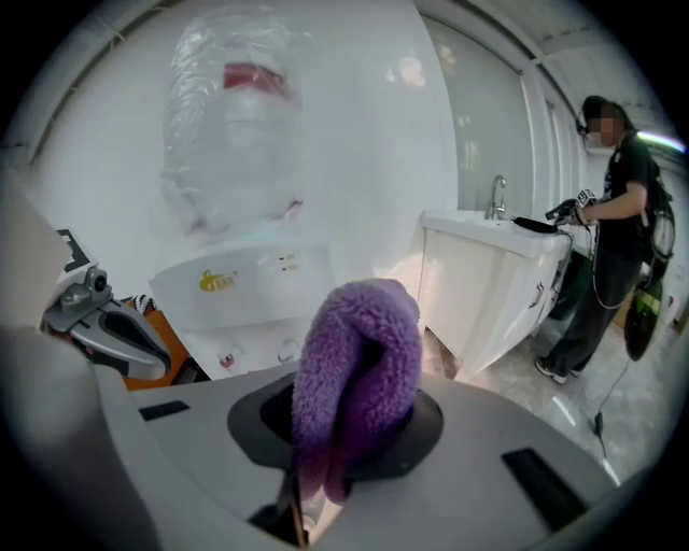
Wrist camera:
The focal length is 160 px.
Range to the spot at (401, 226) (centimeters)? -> about 69.5 centimeters
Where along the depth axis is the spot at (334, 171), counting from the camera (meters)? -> about 0.515 meters
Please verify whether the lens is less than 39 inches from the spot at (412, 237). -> yes
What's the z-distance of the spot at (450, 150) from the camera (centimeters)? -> about 61.5 centimeters
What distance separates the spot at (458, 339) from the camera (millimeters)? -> about 636 millimeters
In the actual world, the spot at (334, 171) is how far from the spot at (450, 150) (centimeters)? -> about 64.9 centimeters
